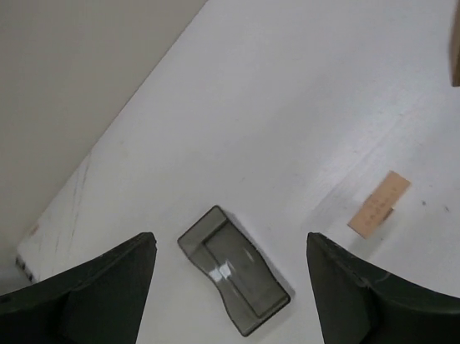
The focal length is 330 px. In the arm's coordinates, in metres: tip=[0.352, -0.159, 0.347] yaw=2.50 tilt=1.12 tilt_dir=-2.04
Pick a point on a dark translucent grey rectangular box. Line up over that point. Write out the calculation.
Dark translucent grey rectangular box: at (235, 270)
Spot straight below the gripper: (316, 259)
Offset right in the image ≈ -0.121 m
Offset up in the image ≈ -0.014 m
Image right, in the arm's axes = (cos(yaw), sin(yaw)) = (cos(2.50), sin(2.50)) = (-0.801, 0.598)
Image up, in the arm's axes = (-sin(yaw), cos(yaw)) = (-0.598, -0.801)
Move = offset right × image right + offset up × image up = -0.121 × (-0.801, 0.598) + (-0.014) × (-0.598, -0.801) = (0.105, -0.061) m
New position = tip + move = (0.352, -0.159) + (0.105, -0.061) = (0.457, -0.220) m
Distance to move = √(0.105² + (-0.061)²) = 0.121 m
Lined up already (within 0.02 m)? 0.121 ≥ 0.02, so no
